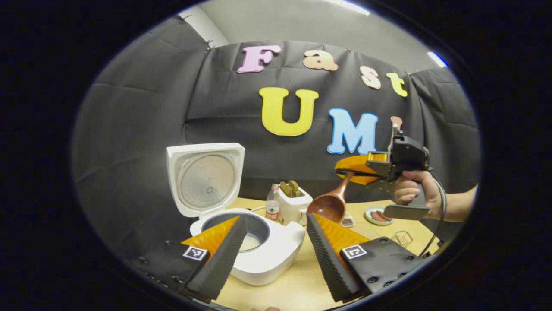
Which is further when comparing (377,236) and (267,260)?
(377,236)

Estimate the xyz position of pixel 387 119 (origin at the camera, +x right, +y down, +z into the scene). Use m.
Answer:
(0.834, -0.326, 0.728)

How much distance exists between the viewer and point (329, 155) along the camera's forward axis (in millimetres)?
811

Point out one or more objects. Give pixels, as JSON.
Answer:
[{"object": "plain light-grey ceiling", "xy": [276, 21]}]

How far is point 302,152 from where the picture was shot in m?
0.82

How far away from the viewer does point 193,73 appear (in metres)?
0.66

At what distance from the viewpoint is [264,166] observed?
846 millimetres

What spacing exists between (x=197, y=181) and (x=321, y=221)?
1.126ft

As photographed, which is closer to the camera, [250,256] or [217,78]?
[250,256]

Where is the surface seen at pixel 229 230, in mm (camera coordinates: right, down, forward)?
(-43, 76, 107)

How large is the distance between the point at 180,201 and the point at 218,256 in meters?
0.33

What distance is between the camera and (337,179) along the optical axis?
839 mm

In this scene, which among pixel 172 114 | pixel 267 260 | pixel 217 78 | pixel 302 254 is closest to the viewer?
pixel 267 260

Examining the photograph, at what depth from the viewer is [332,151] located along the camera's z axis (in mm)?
804

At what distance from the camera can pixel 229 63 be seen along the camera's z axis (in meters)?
0.71

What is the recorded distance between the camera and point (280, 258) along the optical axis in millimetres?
230

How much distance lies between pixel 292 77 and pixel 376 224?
3.715 ft

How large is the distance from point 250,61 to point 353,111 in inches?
31.23
